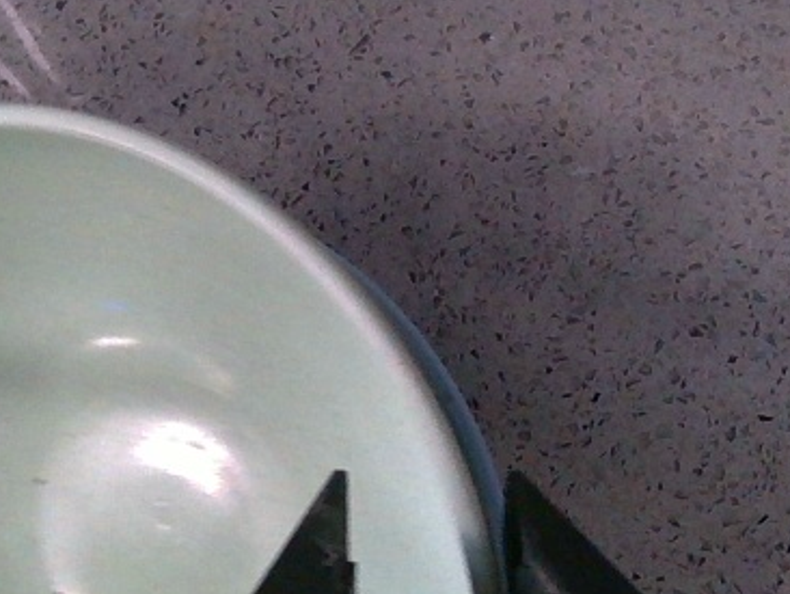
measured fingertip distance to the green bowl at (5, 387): 3 in
